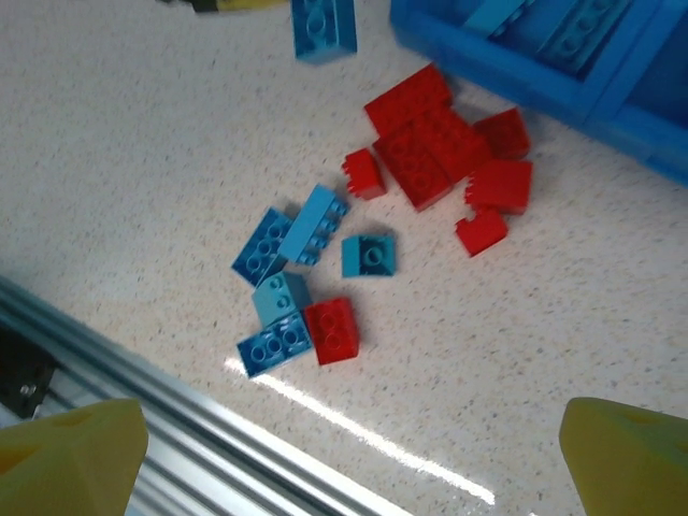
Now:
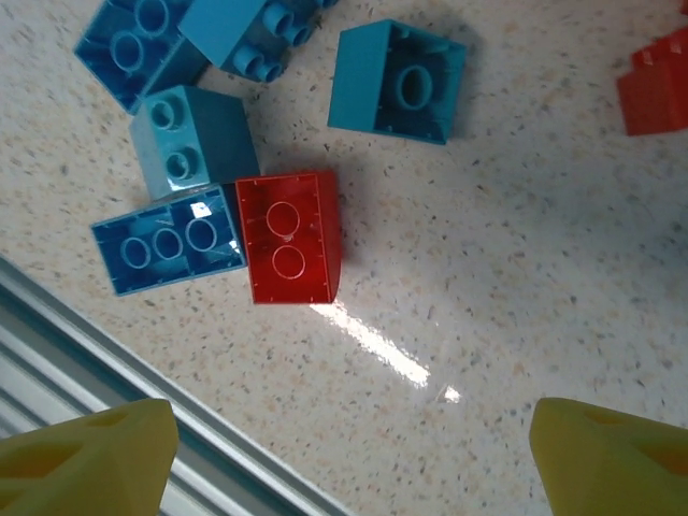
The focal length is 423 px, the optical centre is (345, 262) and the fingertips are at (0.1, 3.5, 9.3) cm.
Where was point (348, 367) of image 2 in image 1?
[373, 401]
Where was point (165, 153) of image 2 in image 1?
[276, 299]
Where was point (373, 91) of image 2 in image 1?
[357, 260]
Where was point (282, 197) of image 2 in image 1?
[326, 311]
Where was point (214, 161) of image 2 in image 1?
[296, 300]
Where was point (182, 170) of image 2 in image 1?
[283, 305]
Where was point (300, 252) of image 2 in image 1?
[337, 336]
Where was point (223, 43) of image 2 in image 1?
[295, 253]
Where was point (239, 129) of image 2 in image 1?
[302, 287]
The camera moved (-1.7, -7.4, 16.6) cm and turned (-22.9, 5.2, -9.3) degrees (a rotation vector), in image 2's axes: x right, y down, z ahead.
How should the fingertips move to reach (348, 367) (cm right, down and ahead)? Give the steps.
Match in image 1: (373, 401)
Lens distortion: small
With the camera's turn undone = (373, 401) rotated by (22.9, -5.2, 9.3) degrees = (326, 227)
Shift in y = 227 - 367 = -140 px
Pixels from centre = 227 - 262 = -35 px
Depth = (focal length * move down - pixels from centre * move ahead) / shift = (423 * (-7.4) - (-35) * 16.6) / (-140) = (-3130.2 - (-581)) / (-140) = -2549.2 / (-140) = 18.2 cm
Right of the camera = (x - centre x) * depth / focal length = (348 - 345) * 18.2 / 423 = 0.1 cm
Down from the camera = (y - centre y) * depth / focal length = (367 - 262) * 18.2 / 423 = 4.5 cm
From the fingertips = (right, down, depth) - fingertips = (0.1, 4.5, 18.2) - (0.1, 3.5, 9.3) = (0.0, 1.0, 8.9) cm
Between the fingers? no
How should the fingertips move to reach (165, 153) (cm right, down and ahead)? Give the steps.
Match in image 1: (276, 299)
Lens distortion: small
With the camera's turn undone = (276, 299) rotated by (22.9, -5.2, 9.3) degrees = (240, 109)
Shift in x = 240 - 165 = 75 px
Pixels from centre = 240 - 345 = -105 px
Depth = (focal length * move right - pixels from centre * move ahead) / shift = (423 * (-1.7) - (-105) * 16.6) / 75 = (-719.1 - (-1743)) / 75 = 1023.9 / 75 = 13.7 cm
Right of the camera = (x - centre x) * depth / focal length = (165 - 345) * 13.7 / 423 = -5.8 cm
Down from the camera = (y - centre y) * depth / focal length = (153 - 262) * 13.7 / 423 = -3.5 cm
From the fingertips = (right, down, depth) - fingertips = (-5.8, -3.5, 13.7) - (0.1, 3.5, 9.3) = (-5.9, -7.0, 4.4) cm
Between the fingers? no
